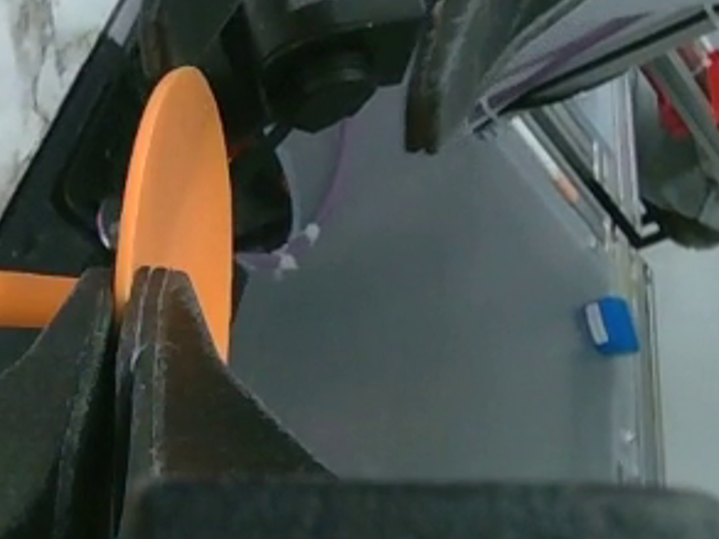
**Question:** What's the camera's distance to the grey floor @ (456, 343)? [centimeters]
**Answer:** Roughly 69.5 centimeters from the viewpoint.

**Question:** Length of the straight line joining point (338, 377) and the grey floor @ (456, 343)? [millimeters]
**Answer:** Around 140 millimeters.

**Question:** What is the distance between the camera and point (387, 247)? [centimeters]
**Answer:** Roughly 66.1 centimeters from the viewpoint.

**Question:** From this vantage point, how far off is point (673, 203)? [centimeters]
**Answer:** Close to 163.7 centimeters.

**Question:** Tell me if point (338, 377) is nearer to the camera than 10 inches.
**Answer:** No

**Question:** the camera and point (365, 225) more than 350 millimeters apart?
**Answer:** Yes

